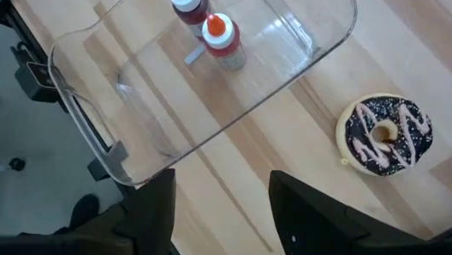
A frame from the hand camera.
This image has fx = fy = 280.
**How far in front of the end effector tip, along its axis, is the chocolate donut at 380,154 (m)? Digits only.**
0.153

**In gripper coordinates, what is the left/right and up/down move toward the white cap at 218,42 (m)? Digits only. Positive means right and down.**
0.008, -0.045

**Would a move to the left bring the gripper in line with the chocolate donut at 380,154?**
nope

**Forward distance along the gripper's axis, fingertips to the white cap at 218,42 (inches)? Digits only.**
6.3

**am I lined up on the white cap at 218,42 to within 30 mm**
nope

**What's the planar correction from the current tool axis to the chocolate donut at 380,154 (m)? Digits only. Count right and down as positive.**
0.170, 0.060

